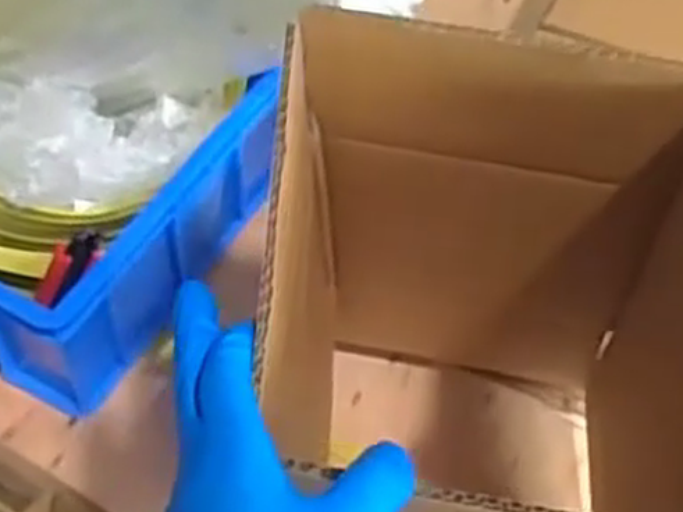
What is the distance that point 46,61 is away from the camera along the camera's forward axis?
0.707m

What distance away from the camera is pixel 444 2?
3.378 ft

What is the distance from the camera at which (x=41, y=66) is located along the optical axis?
71.0 centimetres

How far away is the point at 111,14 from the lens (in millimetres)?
649

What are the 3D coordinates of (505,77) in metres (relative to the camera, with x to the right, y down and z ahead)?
(0.073, -0.079, 0.487)

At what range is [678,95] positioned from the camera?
1.505 ft

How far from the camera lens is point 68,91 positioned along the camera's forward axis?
75.0cm

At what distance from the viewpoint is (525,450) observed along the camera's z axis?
75.2 centimetres

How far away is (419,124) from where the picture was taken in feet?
1.752

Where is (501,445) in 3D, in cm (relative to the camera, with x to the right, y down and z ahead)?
(11.0, 13.0, 75.5)

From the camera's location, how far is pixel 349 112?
535mm

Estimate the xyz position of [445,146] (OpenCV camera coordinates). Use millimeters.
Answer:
(52, -54, 544)

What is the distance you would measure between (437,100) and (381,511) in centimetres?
23.6

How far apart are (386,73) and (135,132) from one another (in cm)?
33.4
